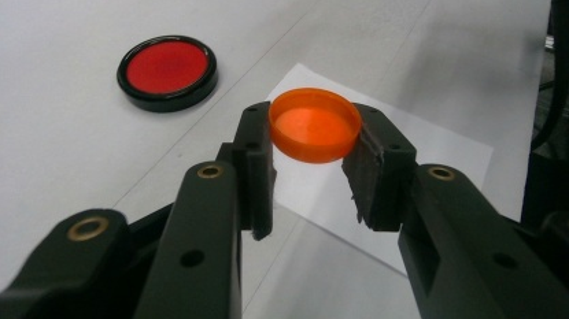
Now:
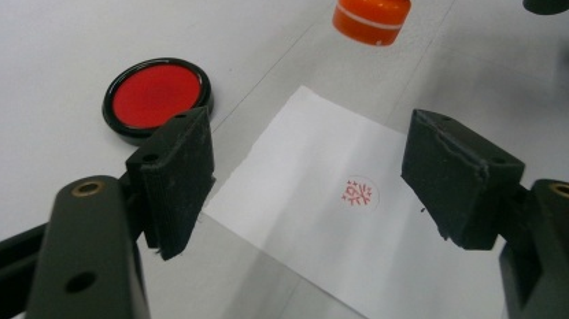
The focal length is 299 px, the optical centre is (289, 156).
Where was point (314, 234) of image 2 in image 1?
[311, 183]
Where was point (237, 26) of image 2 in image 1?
[238, 11]
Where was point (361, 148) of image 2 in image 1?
hidden
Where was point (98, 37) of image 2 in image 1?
[106, 17]
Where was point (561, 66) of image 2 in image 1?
[521, 53]
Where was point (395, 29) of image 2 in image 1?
moved
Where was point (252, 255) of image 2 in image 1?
hidden
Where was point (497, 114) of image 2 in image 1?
[467, 90]
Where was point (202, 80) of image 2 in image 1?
[208, 55]
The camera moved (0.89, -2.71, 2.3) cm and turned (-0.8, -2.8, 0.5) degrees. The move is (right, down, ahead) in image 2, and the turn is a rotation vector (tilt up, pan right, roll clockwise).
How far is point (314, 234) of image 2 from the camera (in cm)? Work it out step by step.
In image 1: (311, 183)
Lens distortion: small
Without the rotation = (311, 183) rotated by (0.8, 2.8, -0.5) degrees = (326, 179)
Disparity in y = 179 - 234 = -55 px
Pixels from centre = 179 - 156 = 23 px
Depth = (focal length * move down - pixels from centre * move ahead) / disparity = (299 * (-2.71) - 23 * 2.3) / (-55) = (-810.29 - 52.9) / (-55) = -863.19 / (-55) = 15.7 cm
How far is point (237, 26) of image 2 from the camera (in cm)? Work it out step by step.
In image 1: (238, 11)
Lens distortion: small
Without the rotation = (238, 11) rotated by (0.8, 2.8, -0.5) degrees = (251, 7)
Disparity in y = 7 - 26 = -19 px
Pixels from centre = 7 - 156 = -149 px
Depth = (focal length * move down - pixels from centre * move ahead) / disparity = (299 * (-2.71) - (-149) * 2.3) / (-19) = (-810.29 - (-342.7)) / (-19) = -467.59 / (-19) = 24.6 cm
